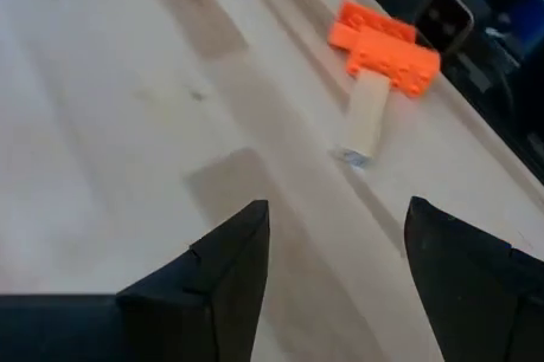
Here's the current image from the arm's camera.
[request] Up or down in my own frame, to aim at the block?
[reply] up
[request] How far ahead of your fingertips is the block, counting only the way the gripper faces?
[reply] about 199 mm
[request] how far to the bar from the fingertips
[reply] about 168 mm
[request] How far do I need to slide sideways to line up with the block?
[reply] right by 52 mm
